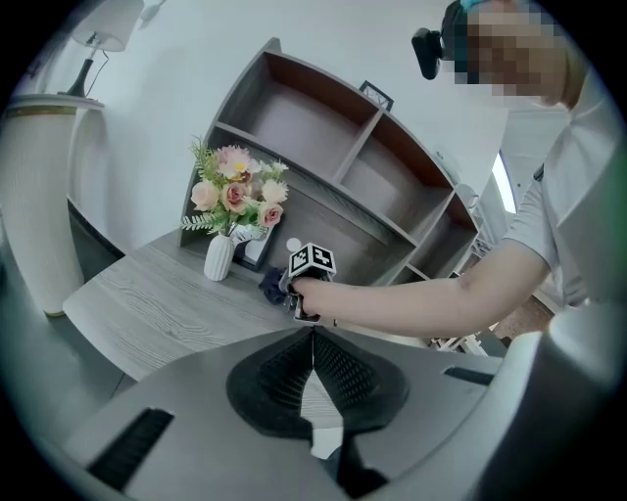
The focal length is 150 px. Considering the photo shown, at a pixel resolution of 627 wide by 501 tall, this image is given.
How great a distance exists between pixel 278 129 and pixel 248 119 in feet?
0.313

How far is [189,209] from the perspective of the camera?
305mm

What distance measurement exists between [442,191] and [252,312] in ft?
2.105

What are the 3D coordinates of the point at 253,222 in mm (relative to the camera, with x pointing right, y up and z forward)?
(-100, 48, 233)

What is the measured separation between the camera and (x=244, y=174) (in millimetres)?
188

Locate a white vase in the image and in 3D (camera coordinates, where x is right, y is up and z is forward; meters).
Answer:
[219, 257], at (-0.209, -0.014, 0.298)

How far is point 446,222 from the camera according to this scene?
0.495m

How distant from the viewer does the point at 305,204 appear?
44.5 centimetres

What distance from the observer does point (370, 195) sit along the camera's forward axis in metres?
0.443

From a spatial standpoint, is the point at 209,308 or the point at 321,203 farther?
the point at 321,203

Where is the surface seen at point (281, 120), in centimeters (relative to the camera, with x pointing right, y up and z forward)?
(-9.0, 37.4, 33.5)

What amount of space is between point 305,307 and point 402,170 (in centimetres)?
51.0

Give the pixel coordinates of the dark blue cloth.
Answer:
(272, 286)

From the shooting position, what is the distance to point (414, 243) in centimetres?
38.4

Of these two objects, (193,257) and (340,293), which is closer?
(340,293)

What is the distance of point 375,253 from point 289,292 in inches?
14.68

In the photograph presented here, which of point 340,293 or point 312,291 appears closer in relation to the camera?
point 340,293

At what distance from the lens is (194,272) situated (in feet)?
1.002

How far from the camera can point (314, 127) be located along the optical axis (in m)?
0.350
